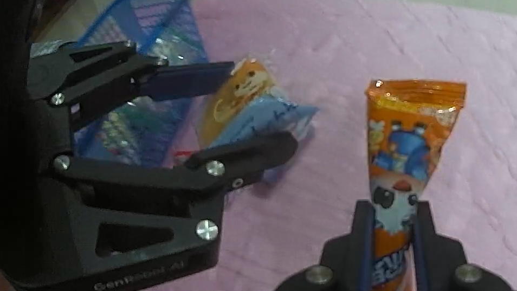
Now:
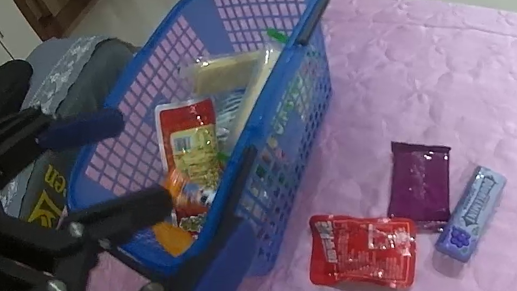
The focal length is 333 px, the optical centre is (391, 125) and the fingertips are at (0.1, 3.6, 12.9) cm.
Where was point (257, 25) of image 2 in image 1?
[162, 21]
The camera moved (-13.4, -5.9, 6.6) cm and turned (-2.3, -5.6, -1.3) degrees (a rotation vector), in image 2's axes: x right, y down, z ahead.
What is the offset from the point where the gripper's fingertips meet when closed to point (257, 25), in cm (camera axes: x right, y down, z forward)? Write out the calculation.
Match in image 1: (162, 21)
Lens distortion: too large to triangulate
Depth by eye ~ 31.0 cm
Right of the camera ~ -13.8 cm
Down from the camera ~ -10.2 cm
Offset = (right, down, depth) - fingertips = (-13.8, -10.2, 31.0) - (0.1, 3.6, 12.9) = (-13.9, -13.8, 18.1) cm
Between the fingers? no
